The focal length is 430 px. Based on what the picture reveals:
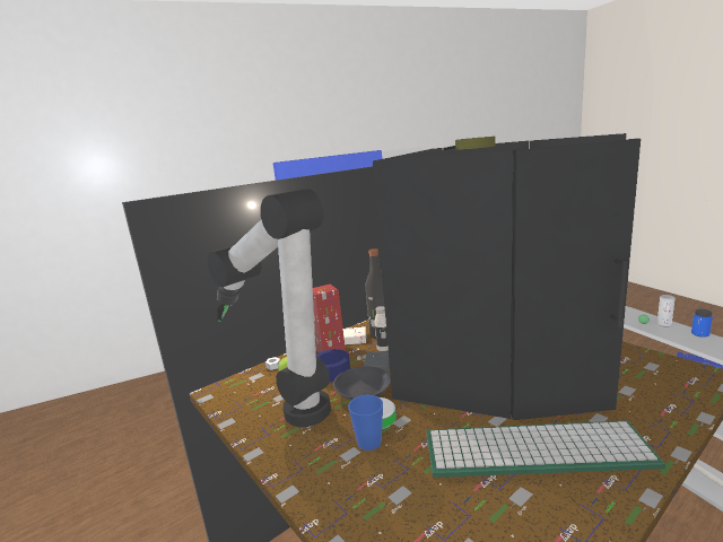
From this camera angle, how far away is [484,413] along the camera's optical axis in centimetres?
100.9

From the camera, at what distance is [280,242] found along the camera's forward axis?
0.90m

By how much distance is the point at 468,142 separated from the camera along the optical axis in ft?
3.51

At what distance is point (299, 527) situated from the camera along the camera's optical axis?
0.76 metres

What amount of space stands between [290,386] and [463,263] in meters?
0.49

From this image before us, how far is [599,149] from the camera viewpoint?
809 millimetres

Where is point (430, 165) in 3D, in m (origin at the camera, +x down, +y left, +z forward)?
(-0.218, -0.143, 0.884)

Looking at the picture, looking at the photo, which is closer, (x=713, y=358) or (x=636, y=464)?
(x=636, y=464)

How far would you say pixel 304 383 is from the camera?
100.2cm

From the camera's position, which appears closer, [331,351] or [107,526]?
[331,351]

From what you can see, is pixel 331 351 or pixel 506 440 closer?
pixel 506 440

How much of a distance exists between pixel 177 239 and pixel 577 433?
3.920 feet

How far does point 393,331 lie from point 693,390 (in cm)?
72.9

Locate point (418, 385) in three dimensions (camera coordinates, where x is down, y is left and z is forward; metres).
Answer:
(0.284, -0.141, 1.060)

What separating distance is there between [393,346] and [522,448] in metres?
0.36

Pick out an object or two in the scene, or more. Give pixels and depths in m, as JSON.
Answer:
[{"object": "bowl", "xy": [362, 382], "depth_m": 1.187}, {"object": "cup", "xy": [367, 422], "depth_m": 0.898}, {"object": "box", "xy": [328, 318], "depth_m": 1.317}]

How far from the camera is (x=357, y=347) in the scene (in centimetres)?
140.0

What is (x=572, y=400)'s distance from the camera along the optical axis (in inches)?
38.05
